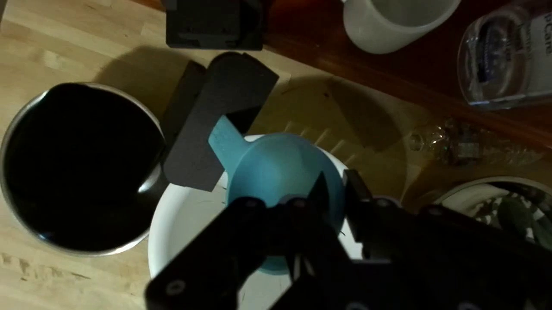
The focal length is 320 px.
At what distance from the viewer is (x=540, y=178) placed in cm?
46.0

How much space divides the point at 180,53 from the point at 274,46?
0.21 m

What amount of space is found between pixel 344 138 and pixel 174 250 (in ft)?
0.97

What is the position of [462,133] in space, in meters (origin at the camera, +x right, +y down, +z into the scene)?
(0.272, -0.034, 0.468)

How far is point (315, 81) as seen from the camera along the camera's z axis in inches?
19.49

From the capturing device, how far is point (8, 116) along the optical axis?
0.50 m

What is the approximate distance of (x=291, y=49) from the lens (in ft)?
1.17

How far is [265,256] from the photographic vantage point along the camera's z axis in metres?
0.12

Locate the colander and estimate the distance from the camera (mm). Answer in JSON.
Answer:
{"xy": [176, 215], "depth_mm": 377}

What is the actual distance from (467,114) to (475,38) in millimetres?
85

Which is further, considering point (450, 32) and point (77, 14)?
point (77, 14)

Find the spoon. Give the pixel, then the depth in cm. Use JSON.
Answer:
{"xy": [280, 168], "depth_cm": 15.3}

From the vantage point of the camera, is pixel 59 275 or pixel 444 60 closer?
pixel 444 60

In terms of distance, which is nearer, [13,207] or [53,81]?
[13,207]

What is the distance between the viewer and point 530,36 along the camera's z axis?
0.28m

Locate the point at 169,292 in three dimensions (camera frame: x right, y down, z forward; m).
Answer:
(-0.028, 0.035, 0.081)

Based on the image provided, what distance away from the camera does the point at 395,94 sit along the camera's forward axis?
14.62 inches

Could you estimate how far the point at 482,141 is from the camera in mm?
464

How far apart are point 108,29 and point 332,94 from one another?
1.210ft
